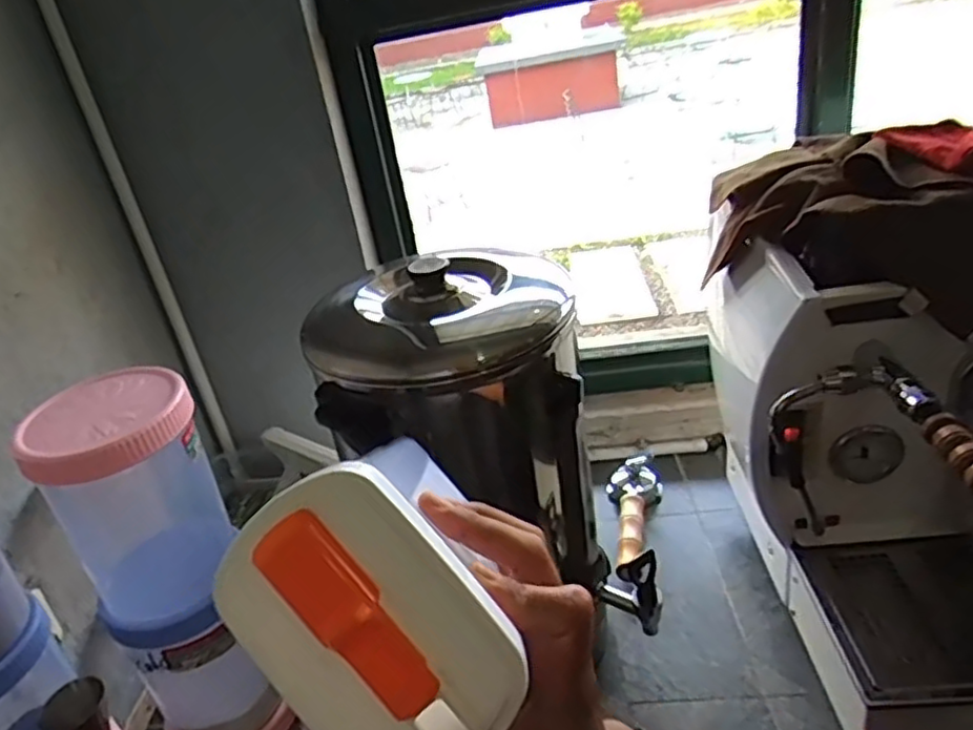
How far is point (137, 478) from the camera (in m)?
0.524
